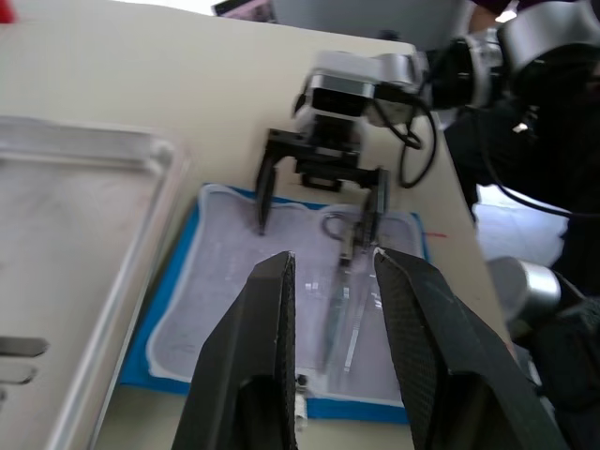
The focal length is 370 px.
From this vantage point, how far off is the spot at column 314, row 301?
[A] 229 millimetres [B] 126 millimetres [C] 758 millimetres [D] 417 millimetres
A
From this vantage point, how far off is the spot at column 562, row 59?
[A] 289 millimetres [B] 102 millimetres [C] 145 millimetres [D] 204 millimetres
A
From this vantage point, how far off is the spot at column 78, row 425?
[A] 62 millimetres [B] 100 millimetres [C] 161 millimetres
C
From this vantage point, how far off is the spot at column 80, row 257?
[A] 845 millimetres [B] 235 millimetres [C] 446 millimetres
B
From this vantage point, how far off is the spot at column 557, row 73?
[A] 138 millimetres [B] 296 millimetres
B
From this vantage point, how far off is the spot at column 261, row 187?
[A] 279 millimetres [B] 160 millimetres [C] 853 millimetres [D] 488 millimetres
A
